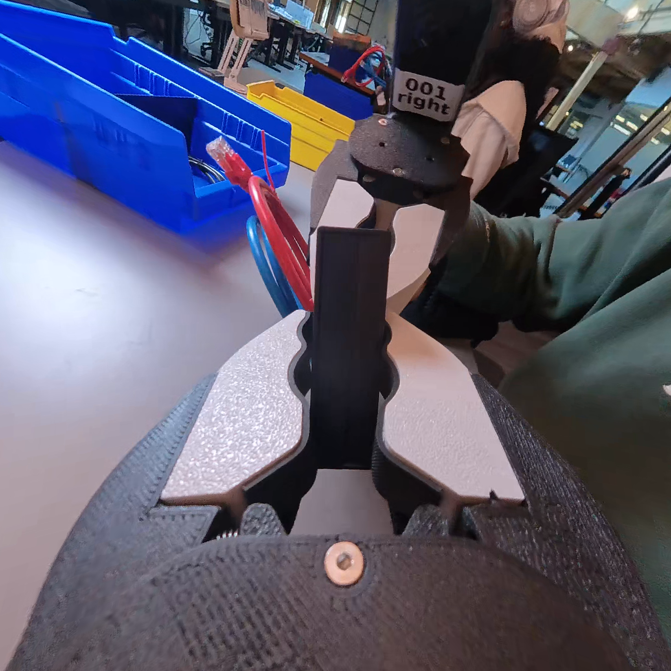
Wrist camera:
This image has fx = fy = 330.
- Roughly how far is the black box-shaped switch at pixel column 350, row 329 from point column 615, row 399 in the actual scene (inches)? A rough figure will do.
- roughly 10in
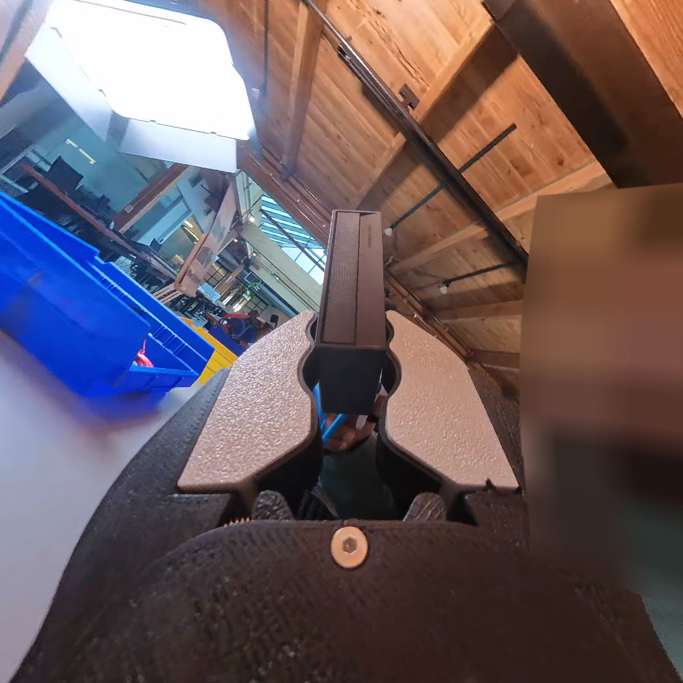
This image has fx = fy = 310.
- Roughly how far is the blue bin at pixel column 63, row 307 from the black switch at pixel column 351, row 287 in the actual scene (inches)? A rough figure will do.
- roughly 15in
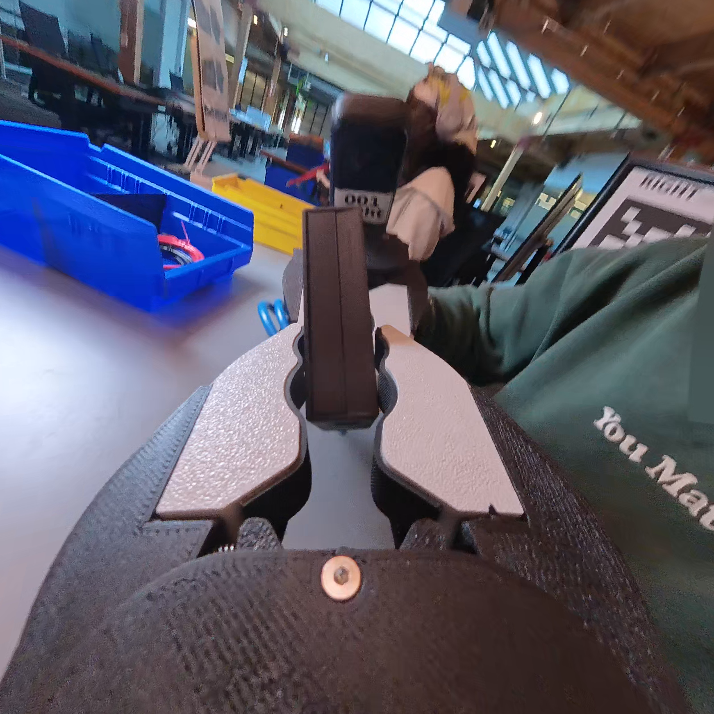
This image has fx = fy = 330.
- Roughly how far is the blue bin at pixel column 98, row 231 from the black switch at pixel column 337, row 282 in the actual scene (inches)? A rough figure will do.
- roughly 13in
